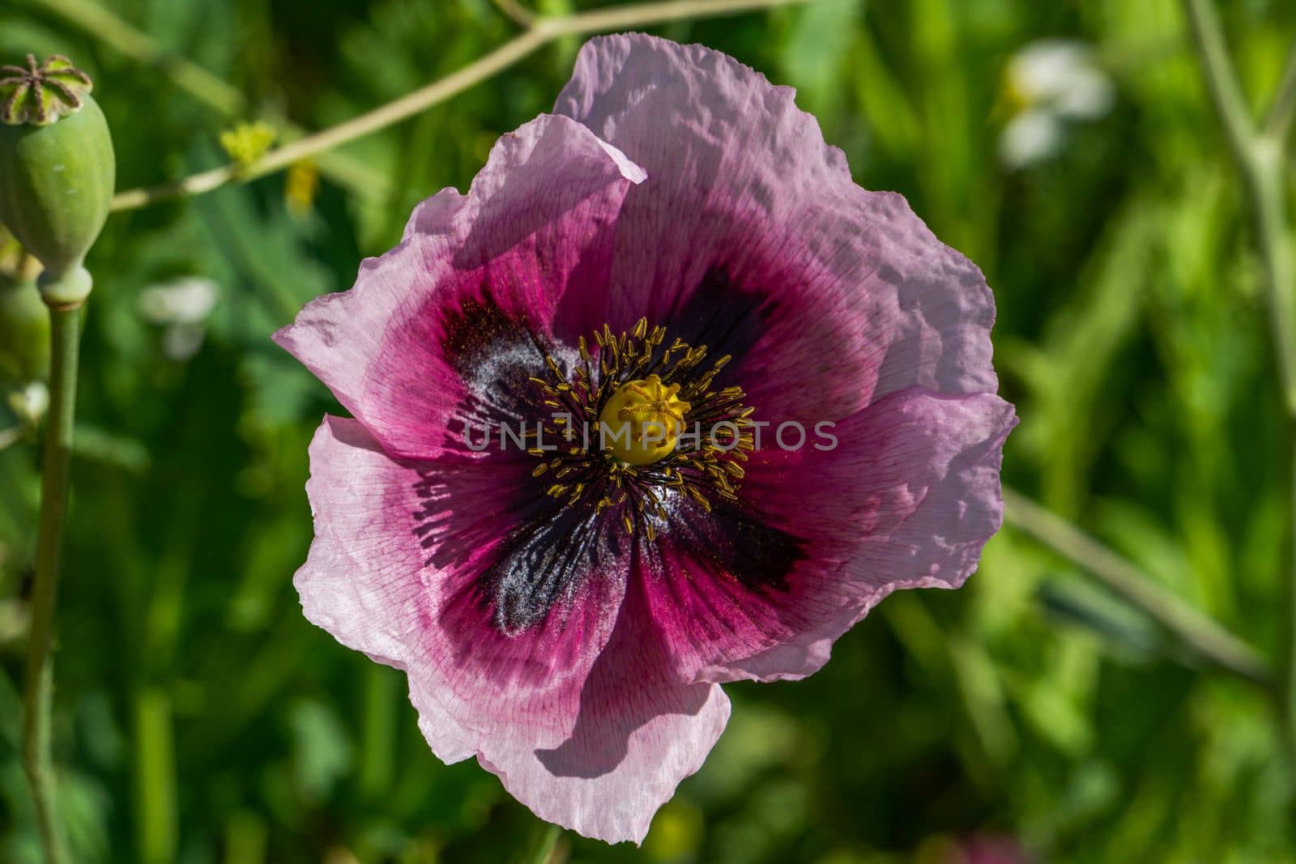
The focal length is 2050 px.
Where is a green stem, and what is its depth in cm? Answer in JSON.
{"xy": [1138, 589], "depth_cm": 31.3}
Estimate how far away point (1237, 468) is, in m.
0.389
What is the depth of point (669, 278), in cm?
25.0
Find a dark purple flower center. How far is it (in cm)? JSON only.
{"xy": [641, 427], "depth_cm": 25.2}
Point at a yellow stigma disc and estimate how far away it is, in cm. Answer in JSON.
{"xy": [643, 421], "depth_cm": 25.2}
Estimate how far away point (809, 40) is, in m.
0.298
